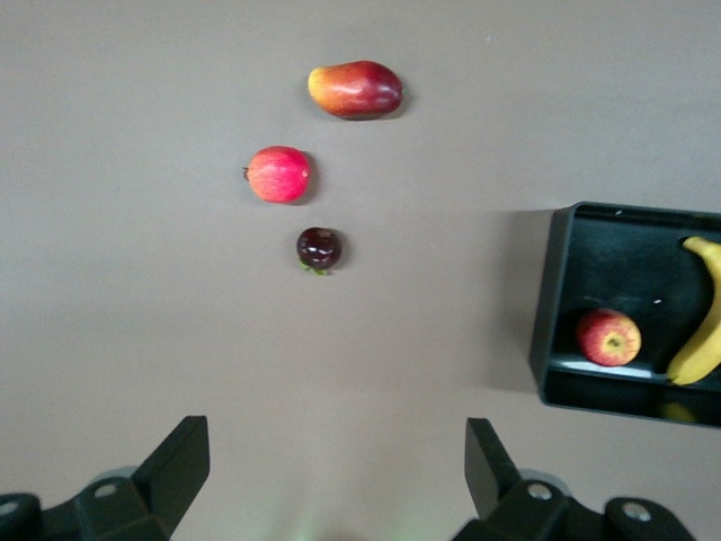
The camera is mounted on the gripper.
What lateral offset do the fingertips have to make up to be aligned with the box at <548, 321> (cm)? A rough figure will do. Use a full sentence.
To be in line with the box at <548, 321>, the fingertips should slide 23 cm to the right.
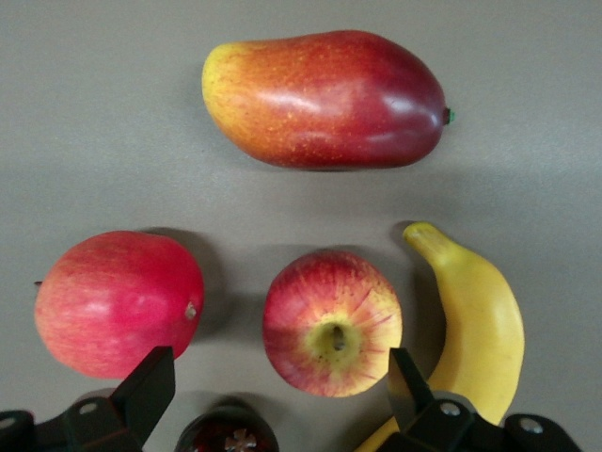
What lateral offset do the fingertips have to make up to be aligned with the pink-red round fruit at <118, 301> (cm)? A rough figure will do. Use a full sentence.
To be in line with the pink-red round fruit at <118, 301>, the fingertips should slide 7 cm to the left.
